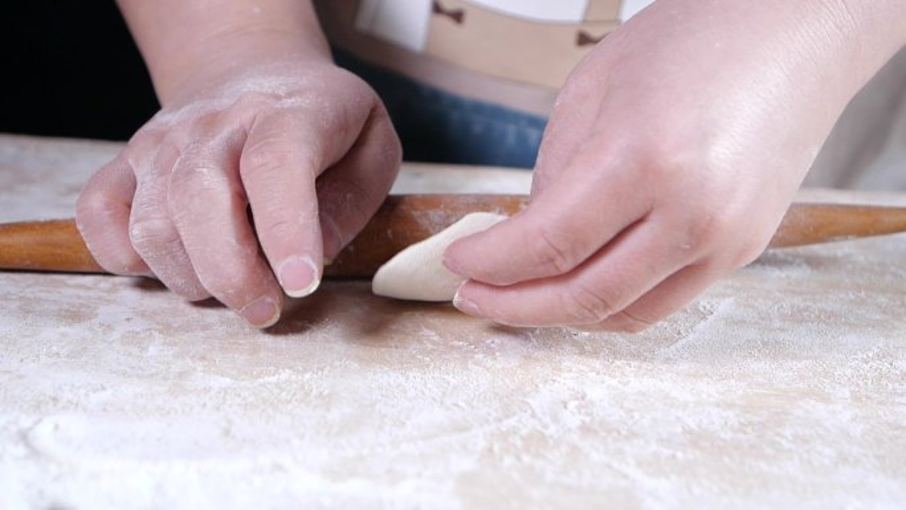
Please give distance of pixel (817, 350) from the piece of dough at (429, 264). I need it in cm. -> roughly 11.3 cm
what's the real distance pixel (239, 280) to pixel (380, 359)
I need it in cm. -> roughly 4.4 cm
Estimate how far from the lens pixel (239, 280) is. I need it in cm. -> roughly 36.3 cm
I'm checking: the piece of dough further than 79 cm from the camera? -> no
